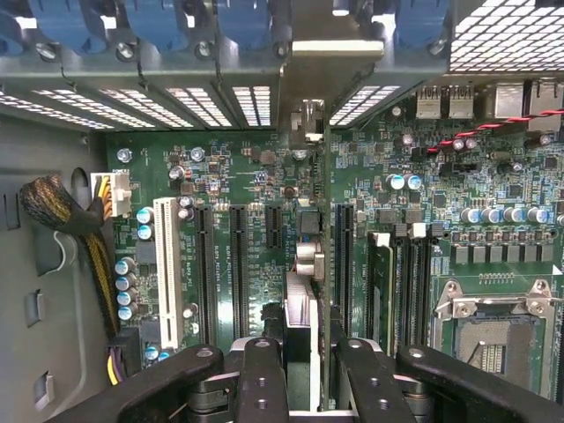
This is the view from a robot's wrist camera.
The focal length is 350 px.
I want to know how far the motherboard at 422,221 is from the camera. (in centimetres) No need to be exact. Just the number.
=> 21
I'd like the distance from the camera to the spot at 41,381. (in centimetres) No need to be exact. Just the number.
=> 15
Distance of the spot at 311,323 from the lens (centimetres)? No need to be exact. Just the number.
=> 12
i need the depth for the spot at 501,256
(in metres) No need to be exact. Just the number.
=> 0.21
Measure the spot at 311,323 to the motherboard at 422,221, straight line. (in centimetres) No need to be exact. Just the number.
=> 12
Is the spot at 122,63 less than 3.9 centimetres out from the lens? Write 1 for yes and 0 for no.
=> 0
